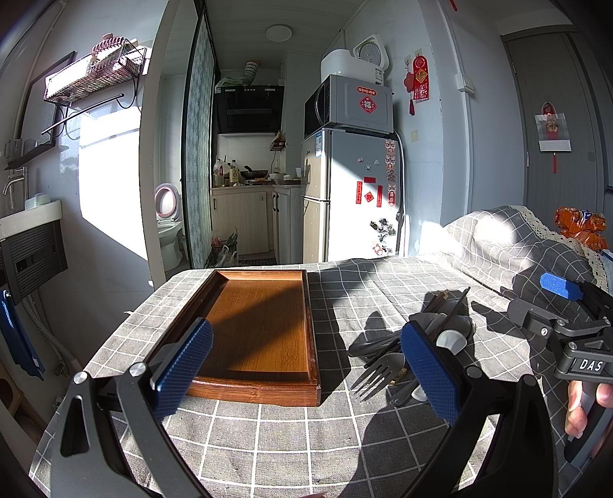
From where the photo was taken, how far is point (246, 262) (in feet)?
6.94

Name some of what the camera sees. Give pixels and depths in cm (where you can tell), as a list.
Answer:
- fridge (353,195): 97.8 cm
- empty wooden tray (264,326): 29.0 cm
- fork (377,374): 21.1 cm
- orange packet (581,226)

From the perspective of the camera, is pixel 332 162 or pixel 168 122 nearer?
pixel 332 162

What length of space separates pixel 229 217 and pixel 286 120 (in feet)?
3.56

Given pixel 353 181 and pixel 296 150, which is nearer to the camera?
pixel 353 181

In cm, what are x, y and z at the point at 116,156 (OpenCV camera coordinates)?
(-57.8, -30.0, 50.6)

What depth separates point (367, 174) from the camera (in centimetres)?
96.3

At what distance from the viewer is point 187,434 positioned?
13.5cm

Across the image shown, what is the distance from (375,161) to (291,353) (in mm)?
938

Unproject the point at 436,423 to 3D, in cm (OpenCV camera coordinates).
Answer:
(11.7, 14.9, 14.1)

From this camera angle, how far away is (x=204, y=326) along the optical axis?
0.10m

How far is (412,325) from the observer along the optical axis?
98 millimetres

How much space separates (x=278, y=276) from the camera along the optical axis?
0.43m

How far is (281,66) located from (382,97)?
6.265ft

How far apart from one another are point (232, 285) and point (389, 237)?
873mm

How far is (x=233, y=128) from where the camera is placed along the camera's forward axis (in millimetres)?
2276

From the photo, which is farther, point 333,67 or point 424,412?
point 333,67

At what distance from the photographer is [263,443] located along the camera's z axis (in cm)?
14.0
